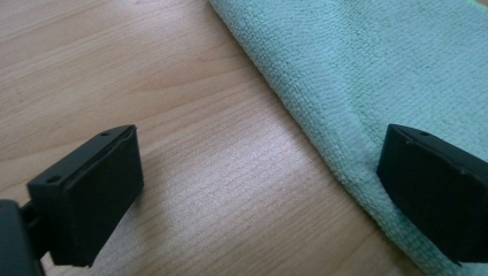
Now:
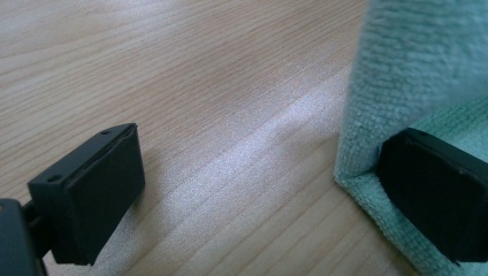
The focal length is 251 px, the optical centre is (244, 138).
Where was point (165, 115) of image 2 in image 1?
[232, 236]
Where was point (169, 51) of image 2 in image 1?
[232, 144]
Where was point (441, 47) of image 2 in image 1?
out of view
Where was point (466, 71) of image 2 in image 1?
out of view
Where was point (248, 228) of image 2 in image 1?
out of view
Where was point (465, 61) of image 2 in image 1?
out of view
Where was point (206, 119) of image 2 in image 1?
[282, 243]
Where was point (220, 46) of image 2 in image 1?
[291, 139]
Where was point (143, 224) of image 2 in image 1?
moved
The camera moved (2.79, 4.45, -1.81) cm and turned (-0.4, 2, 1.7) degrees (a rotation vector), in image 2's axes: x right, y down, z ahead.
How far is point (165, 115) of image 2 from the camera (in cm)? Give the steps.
Same point in image 1: (232, 236)
Lens distortion: small
With the camera's turn undone = (232, 236) rotated by (0.4, -2, -1.7) degrees = (226, 235)
Parallax in y = 235 - 115 = 120 px
Pixels from centre = 235 - 138 = 97 px
Depth = (focal length · move down - pixels from centre · move ahead) / parallax = (251 · 4.45 - 97 · (-1.81)) / 120 = (1116.95 - (-175.57)) / 120 = 1292.52 / 120 = 10.8 cm
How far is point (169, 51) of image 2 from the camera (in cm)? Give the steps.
Same point in image 1: (232, 144)
Lens distortion: small
With the camera's turn undone = (232, 144) rotated by (0.4, -2, -1.7) degrees = (223, 143)
Parallax in y = 143 - 51 = 92 px
Pixels from centre = 143 - 138 = 5 px
Depth = (focal length · move down - pixels from centre · move ahead) / parallax = (251 · 4.45 - 5 · (-1.81)) / 92 = (1116.95 - (-9.05)) / 92 = 1126 / 92 = 12.2 cm
